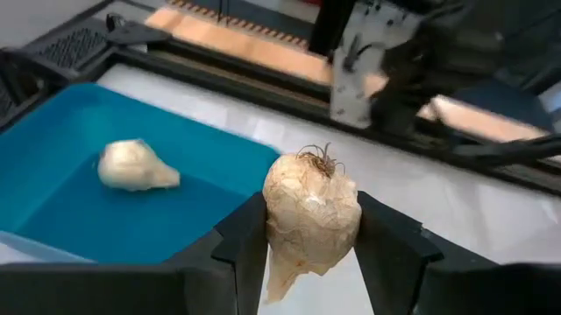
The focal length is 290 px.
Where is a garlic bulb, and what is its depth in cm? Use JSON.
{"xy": [133, 171], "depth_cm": 23.3}
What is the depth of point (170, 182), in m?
0.260
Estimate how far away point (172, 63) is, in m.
0.364
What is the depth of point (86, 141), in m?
0.258
